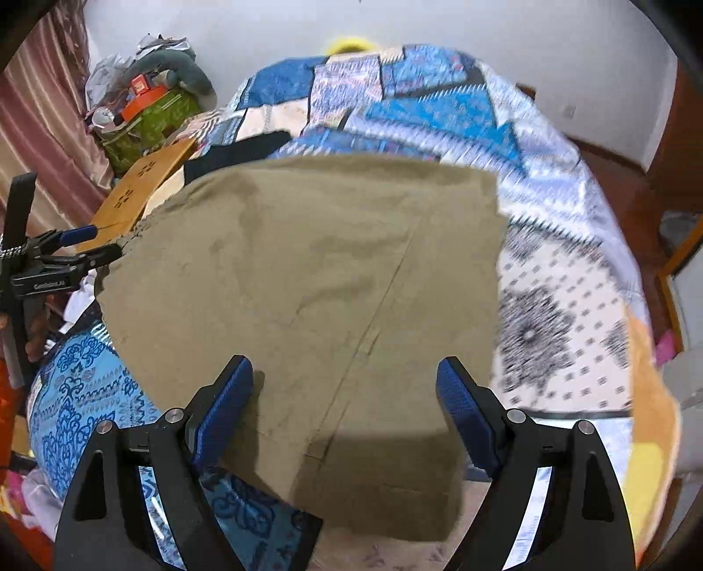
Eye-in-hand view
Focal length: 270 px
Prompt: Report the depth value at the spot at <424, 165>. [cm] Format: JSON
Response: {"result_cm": 25.7}

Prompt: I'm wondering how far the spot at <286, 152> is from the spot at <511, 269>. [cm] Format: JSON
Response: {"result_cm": 27.0}

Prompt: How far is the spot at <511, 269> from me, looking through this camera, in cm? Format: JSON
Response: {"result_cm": 23.3}

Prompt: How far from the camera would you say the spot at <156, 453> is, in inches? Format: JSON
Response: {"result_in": 1.9}

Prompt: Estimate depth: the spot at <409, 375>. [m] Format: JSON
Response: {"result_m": 0.120}

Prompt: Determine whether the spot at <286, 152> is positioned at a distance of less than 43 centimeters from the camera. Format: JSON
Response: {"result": true}

